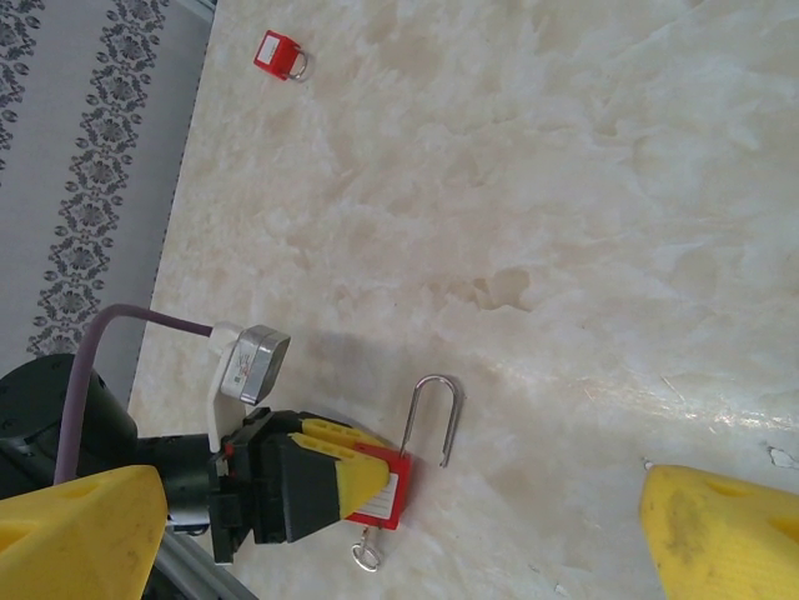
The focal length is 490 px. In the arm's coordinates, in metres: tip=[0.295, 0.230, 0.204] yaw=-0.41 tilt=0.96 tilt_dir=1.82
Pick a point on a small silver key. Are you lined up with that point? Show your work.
Small silver key: pixel (363, 550)
Where the gripper would land if lowered vertically: (664, 456)
Error right in the picture ~ -0.200 m
Error up in the picture ~ -0.067 m
Picture right, in the arm's axes = (cos(yaw), sin(yaw)) = (cos(-0.41), sin(-0.41)) = (0.917, -0.399)
Picture up, in the arm's axes = (-sin(yaw), cos(yaw)) = (0.399, 0.917)
Move = error right * picture right + error up * picture up = -0.200 * (0.917, -0.399) + (-0.067) * (0.399, 0.917) = (-0.210, 0.018) m
New position = tip + move = (0.295, 0.230) + (-0.210, 0.018) = (0.085, 0.248) m
Length of the move = sqrt((-0.210)**2 + 0.018**2) = 0.211 m
Lined up (within 0.02 m)? 0.211 >= 0.02, so no
